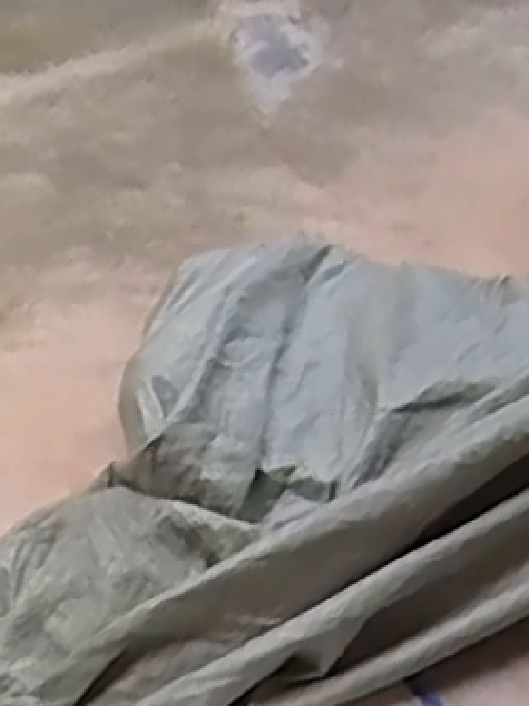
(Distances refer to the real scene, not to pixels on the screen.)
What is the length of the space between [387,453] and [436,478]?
0.368 feet

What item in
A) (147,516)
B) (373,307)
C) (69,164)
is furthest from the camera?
(69,164)

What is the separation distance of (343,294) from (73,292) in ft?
1.47

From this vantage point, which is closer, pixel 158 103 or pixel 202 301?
pixel 202 301

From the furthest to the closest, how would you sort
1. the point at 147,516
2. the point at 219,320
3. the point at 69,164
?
the point at 69,164
the point at 219,320
the point at 147,516

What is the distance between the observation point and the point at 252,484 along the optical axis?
1076 mm

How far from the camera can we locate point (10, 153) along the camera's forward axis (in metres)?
1.80

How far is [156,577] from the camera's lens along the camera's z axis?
39.23 inches

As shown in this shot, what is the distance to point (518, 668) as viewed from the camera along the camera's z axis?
1.06m

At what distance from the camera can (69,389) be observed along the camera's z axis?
1.33 metres

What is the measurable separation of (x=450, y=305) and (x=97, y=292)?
21.95 inches

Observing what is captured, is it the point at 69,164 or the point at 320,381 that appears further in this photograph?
the point at 69,164

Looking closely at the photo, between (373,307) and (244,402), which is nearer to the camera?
(244,402)

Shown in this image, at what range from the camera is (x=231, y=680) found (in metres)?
0.95

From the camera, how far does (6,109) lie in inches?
78.40

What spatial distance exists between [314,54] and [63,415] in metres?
1.19

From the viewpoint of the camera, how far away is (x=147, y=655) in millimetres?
971

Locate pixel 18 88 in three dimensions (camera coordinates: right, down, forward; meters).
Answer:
(-0.421, -0.452, 1.998)

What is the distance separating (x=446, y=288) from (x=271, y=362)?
26.2 centimetres

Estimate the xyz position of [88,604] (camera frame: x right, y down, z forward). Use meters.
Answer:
(-0.159, 0.228, 1.000)

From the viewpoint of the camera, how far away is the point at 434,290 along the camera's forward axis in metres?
1.29

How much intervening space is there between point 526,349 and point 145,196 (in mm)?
696

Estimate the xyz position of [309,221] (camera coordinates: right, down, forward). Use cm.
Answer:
(7.1, -20.1, 172.7)
